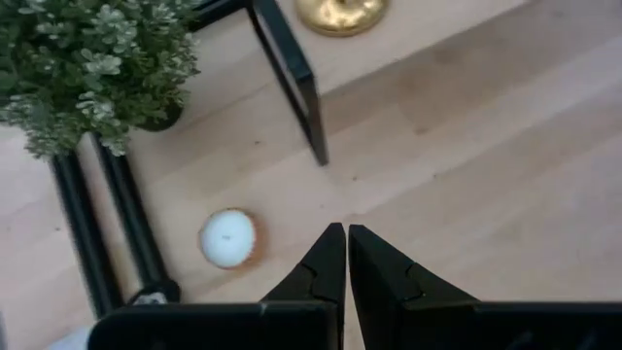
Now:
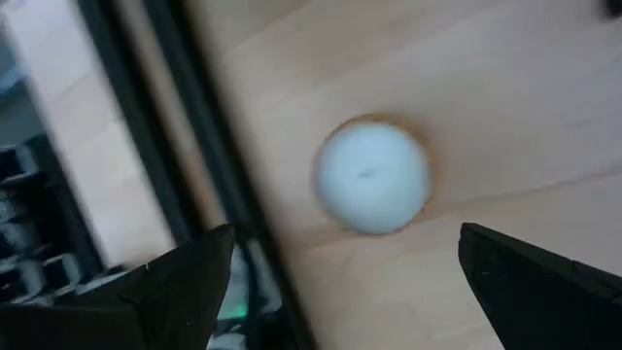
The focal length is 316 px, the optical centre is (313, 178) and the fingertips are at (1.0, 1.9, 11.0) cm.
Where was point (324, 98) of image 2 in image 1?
[206, 202]
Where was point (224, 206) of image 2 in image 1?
[141, 277]
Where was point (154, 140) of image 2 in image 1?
[92, 236]
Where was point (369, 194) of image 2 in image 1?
[226, 247]
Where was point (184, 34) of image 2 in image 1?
[125, 175]
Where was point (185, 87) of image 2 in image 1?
[122, 203]
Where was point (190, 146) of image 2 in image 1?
[119, 240]
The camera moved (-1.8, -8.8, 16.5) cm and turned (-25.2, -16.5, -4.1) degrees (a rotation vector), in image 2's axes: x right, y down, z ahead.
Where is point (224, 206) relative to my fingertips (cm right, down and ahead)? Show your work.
In image 1: (141, 277)
Lens distortion: small
Without the rotation = (141, 277) rotated by (25.2, 16.5, 4.1) degrees = (248, 123)
Parallax in y = 123 - 206 = -83 px
Pixels from centre = 123 - 178 = -55 px
Depth = (focal length · move down - pixels from centre · move ahead) / parallax = (316 · (-8.8) - (-55) · 16.5) / (-83) = (-2780.8 - (-907.5)) / (-83) = -1873.3 / (-83) = 22.6 cm
Right of the camera = (x - centre x) · depth / focal length = (224 - 313) · 22.6 / 316 = -6.4 cm
Down from the camera = (y - centre y) · depth / focal length = (206 - 178) · 22.6 / 316 = 2.0 cm
From the fingertips = (right, down, depth) - fingertips = (-6.4, 2.0, 22.6) - (1.0, 1.9, 11.0) = (-7.4, 0.1, 11.6) cm
Between the fingers? no
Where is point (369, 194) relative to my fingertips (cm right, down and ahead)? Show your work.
In image 1: (226, 247)
Lens distortion: small
Without the rotation = (226, 247) rotated by (25.2, 16.5, 4.1) degrees = (321, 102)
Parallax in y = 102 - 194 = -92 px
Pixels from centre = 102 - 178 = -76 px
Depth = (focal length · move down - pixels from centre · move ahead) / parallax = (316 · (-8.8) - (-76) · 16.5) / (-92) = (-2780.8 - (-1254)) / (-92) = -1526.8 / (-92) = 16.6 cm
Right of the camera = (x - centre x) · depth / focal length = (369 - 313) · 16.6 / 316 = 2.9 cm
Down from the camera = (y - centre y) · depth / focal length = (194 - 178) · 16.6 / 316 = 0.8 cm
From the fingertips = (right, down, depth) - fingertips = (2.9, 0.8, 16.6) - (1.0, 1.9, 11.0) = (1.9, -1.1, 5.6) cm
Between the fingers? no
